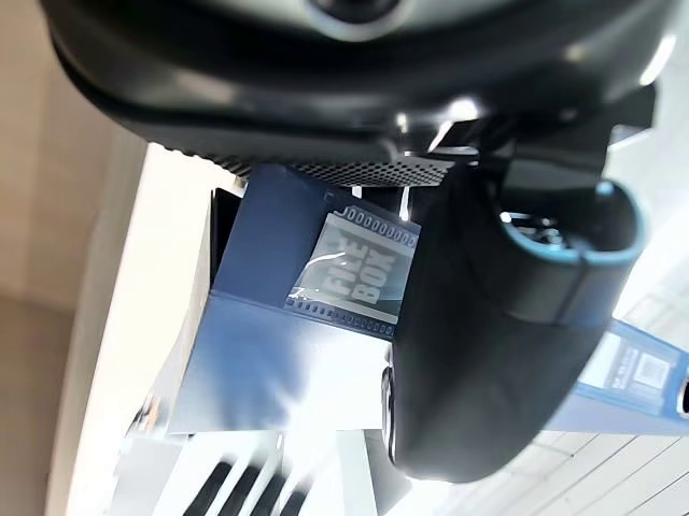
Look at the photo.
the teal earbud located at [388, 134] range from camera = Not in frame
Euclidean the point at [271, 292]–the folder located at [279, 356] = 21 mm
